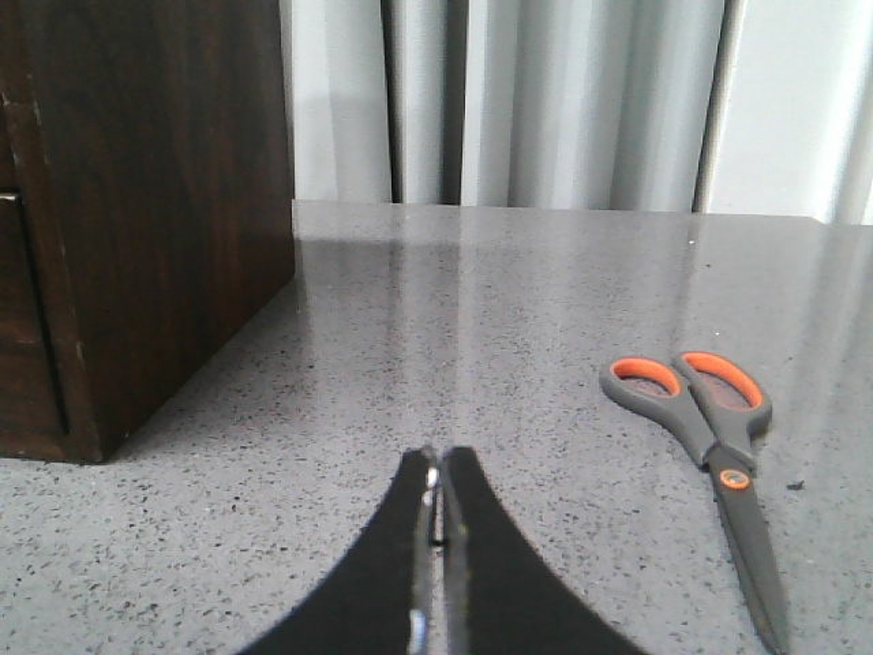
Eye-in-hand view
Measured sideways from the fingers, the position of the scissors at pixel column 701, row 423 is 12.0 cm to the right.
In the gripper's forward direction, the gap from the tips to the scissors at pixel column 701, row 423 measures 16.7 cm.
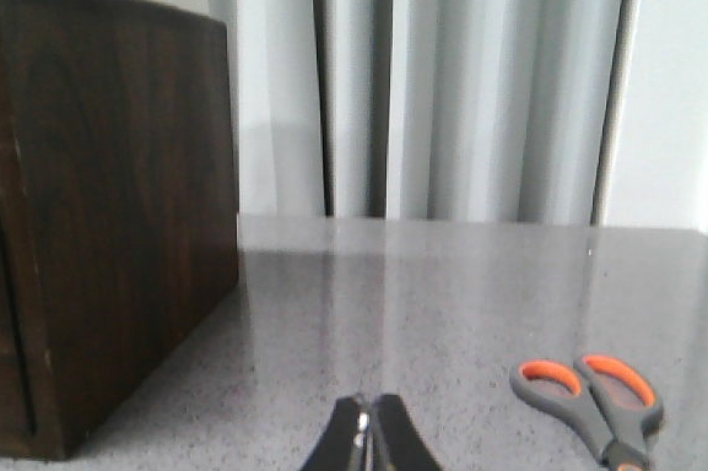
Measured sideways from the fingers, the position of the scissors at pixel column 606, row 427 is 11.9 cm to the right.
In the gripper's forward direction, the gap from the tips to the scissors at pixel column 606, row 427 measures 15.6 cm.
